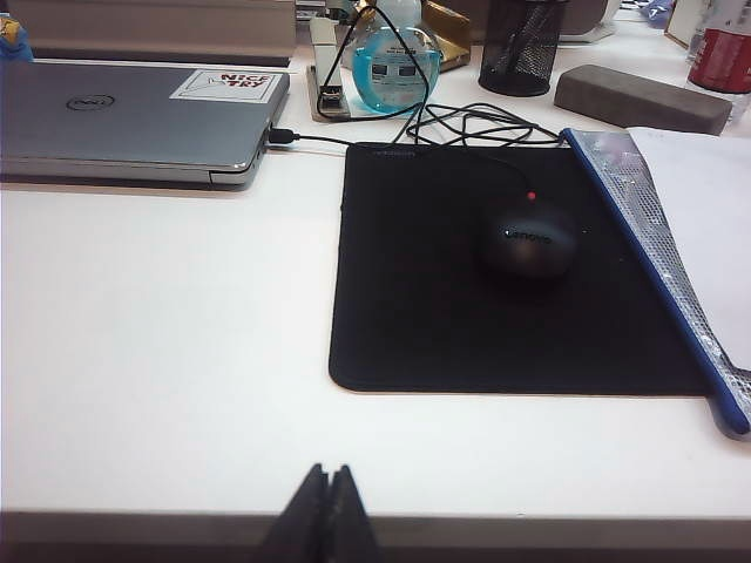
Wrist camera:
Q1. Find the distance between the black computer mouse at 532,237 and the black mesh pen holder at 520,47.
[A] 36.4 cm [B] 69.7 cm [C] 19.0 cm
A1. [A] 36.4 cm

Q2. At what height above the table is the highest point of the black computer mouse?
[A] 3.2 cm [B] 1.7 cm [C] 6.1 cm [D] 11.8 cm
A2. [A] 3.2 cm

